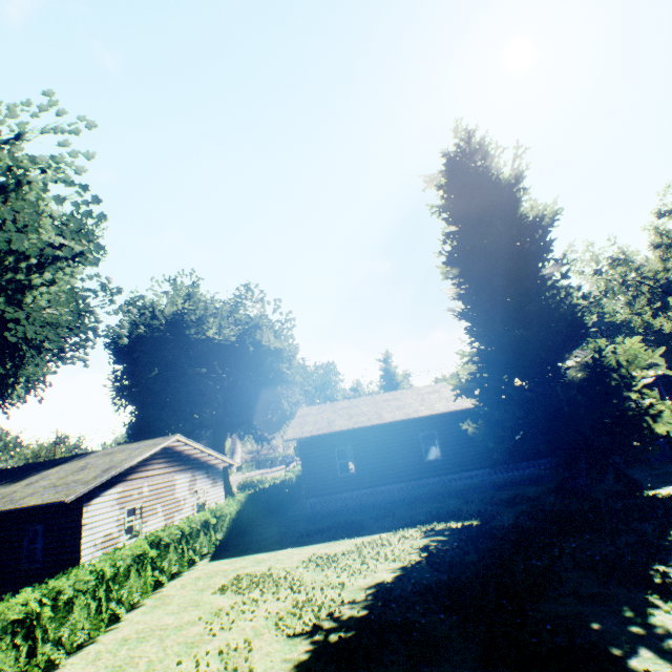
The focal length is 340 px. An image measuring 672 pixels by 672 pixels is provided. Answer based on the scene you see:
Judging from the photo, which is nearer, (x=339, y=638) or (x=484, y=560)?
(x=339, y=638)

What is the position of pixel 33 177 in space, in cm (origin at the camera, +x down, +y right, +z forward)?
(-467, -895, 992)

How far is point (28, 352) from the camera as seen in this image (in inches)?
572

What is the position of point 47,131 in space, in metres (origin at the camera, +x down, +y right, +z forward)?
(-6.22, -8.77, 10.23)

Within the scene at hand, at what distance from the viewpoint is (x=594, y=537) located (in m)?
10.1

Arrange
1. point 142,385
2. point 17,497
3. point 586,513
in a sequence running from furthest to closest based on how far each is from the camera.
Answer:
1. point 142,385
2. point 17,497
3. point 586,513

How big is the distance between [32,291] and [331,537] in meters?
15.2

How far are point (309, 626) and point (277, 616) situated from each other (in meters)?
1.18

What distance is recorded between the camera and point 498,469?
1883cm

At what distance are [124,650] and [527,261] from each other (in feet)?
65.3

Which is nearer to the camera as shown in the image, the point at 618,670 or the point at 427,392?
the point at 618,670

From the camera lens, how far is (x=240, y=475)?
75.1m

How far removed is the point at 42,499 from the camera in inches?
535

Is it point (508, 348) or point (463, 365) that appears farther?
point (463, 365)

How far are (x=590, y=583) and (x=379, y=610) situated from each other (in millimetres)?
4854

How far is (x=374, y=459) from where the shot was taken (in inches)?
768

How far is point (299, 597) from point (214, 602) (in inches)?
112

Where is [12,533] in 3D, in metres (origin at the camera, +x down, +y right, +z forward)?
(8.68, -14.21, 14.74)

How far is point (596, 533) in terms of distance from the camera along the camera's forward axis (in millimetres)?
10172

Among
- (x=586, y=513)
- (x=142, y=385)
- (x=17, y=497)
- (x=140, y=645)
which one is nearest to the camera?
(x=140, y=645)

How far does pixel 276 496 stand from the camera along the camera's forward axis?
23.4m

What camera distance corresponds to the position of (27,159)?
9.97m

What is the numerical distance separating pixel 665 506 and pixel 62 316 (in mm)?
24215
